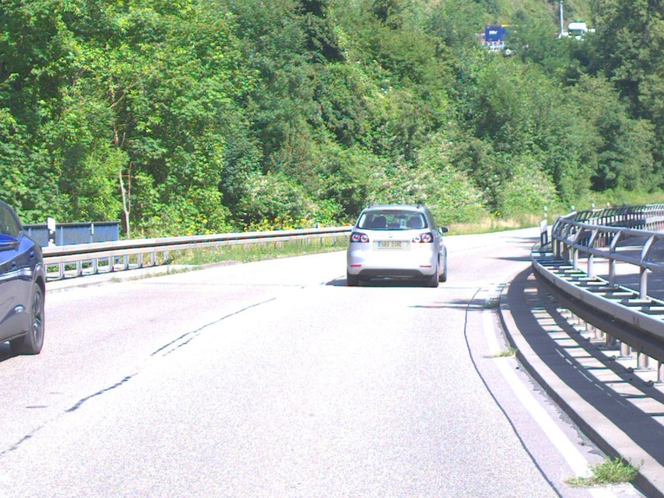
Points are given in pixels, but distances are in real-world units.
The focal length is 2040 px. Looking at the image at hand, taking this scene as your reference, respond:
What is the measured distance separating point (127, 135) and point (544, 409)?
3731 centimetres

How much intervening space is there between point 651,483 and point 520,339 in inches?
445

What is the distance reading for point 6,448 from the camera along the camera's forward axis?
12.3m

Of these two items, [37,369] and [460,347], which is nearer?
[37,369]

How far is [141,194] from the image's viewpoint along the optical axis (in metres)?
56.6

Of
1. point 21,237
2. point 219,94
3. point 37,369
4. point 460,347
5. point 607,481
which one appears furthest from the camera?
point 219,94

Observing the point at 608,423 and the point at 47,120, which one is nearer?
the point at 608,423

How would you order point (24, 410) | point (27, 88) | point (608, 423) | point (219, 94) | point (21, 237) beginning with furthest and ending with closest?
1. point (219, 94)
2. point (27, 88)
3. point (21, 237)
4. point (24, 410)
5. point (608, 423)

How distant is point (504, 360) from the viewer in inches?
764

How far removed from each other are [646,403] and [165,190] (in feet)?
143

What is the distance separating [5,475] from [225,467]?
4.35 ft

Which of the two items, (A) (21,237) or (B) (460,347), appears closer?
(A) (21,237)

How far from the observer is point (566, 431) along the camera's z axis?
44.3 ft

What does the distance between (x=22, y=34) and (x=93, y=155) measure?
13.4 ft

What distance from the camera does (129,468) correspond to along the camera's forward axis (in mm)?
11463

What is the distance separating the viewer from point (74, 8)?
138ft

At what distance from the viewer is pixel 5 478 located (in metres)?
11.1

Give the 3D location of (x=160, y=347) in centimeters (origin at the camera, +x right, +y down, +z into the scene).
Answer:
(-173, 99, 2059)

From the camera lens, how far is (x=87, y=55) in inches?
1762

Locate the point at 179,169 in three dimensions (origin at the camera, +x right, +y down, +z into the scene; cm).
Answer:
(-440, -228, 5878)

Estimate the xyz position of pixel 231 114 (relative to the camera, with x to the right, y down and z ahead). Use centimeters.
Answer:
(-310, -416, 6326)

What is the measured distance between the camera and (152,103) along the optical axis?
57.1 metres

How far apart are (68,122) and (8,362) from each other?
26.9 m
